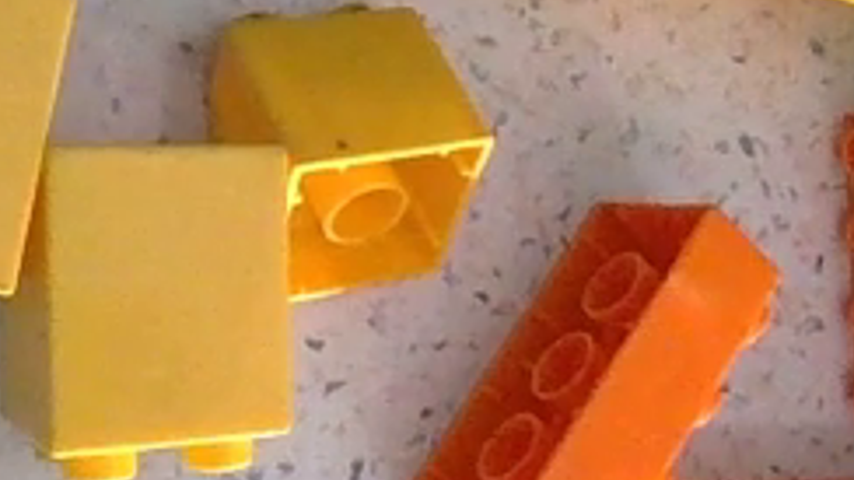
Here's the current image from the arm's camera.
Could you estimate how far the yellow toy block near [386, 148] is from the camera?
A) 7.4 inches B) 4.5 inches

A

